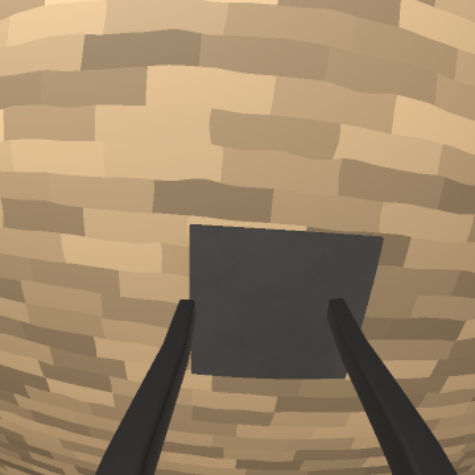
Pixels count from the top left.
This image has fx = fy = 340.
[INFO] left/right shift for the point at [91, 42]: 8.0 centimetres left
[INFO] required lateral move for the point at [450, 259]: right
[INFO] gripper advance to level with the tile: 3.1 centimetres
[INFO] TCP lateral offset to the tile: 0.9 centimetres right
